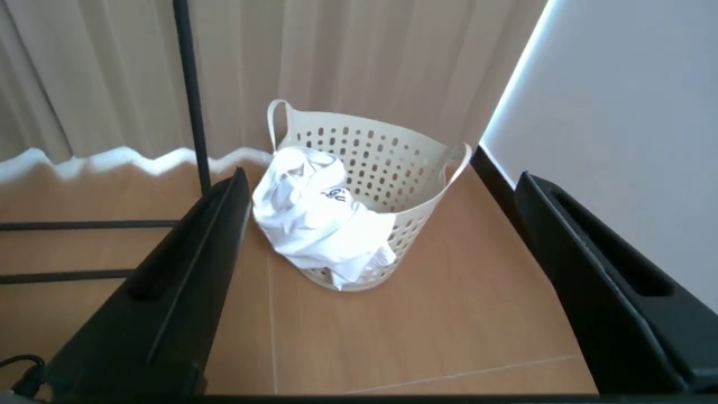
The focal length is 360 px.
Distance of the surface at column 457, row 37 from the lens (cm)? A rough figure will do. 113 centimeters
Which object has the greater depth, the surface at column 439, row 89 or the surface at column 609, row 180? the surface at column 439, row 89
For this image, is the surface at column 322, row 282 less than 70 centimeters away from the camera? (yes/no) no
